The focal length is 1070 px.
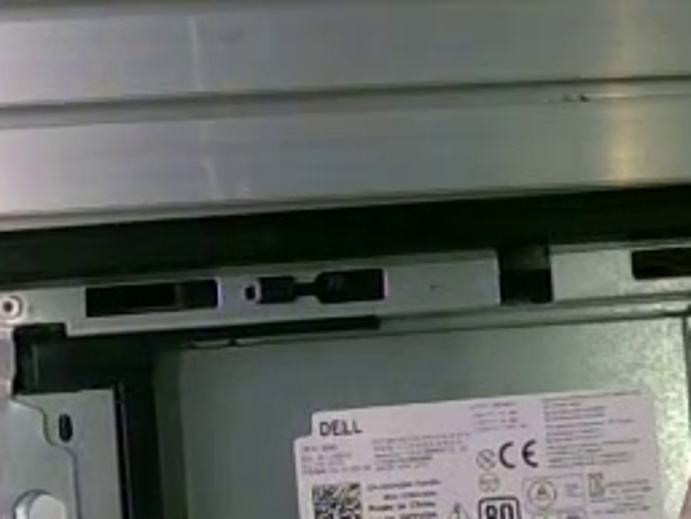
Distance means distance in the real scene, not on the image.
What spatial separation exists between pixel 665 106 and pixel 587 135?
1.25 inches

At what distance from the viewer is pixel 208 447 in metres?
0.218

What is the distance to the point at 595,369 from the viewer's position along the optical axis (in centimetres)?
22.9

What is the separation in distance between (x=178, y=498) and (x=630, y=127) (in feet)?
0.846

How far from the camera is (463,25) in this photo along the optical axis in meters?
0.408

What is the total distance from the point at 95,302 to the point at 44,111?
19.4cm

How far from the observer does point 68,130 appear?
0.385 metres

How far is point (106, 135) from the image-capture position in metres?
0.387

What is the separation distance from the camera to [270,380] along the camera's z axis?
0.221 meters

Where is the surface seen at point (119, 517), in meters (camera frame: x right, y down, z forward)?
(-0.045, 0.051, 0.204)

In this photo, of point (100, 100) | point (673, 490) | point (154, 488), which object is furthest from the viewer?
point (100, 100)

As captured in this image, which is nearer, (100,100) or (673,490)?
(673,490)

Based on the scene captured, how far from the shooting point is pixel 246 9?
15.72 inches

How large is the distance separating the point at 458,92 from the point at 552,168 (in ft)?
0.145

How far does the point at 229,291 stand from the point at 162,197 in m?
0.179

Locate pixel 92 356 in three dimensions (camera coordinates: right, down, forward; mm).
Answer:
(-51, 19, 209)

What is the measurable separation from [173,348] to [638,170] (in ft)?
0.795

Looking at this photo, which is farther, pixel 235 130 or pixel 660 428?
pixel 235 130

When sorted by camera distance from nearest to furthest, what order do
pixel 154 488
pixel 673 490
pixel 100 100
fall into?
pixel 154 488 < pixel 673 490 < pixel 100 100

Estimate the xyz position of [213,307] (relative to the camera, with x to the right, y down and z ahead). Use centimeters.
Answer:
(-2.7, 1.0, 21.4)

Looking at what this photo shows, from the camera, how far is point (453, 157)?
400mm

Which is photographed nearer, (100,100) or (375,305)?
(375,305)

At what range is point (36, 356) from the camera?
8.16 inches
